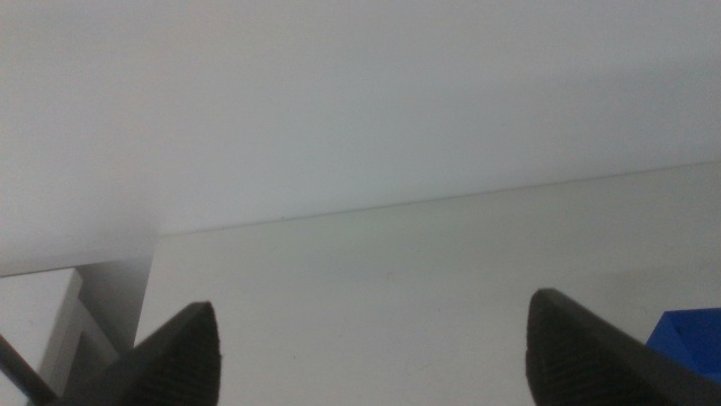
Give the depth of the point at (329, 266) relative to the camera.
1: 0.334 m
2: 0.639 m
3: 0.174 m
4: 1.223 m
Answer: 2: 0.639 m
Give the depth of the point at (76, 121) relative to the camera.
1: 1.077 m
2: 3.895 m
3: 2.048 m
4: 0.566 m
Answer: 4: 0.566 m
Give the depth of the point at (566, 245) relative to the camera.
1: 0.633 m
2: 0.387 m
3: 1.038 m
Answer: 1: 0.633 m
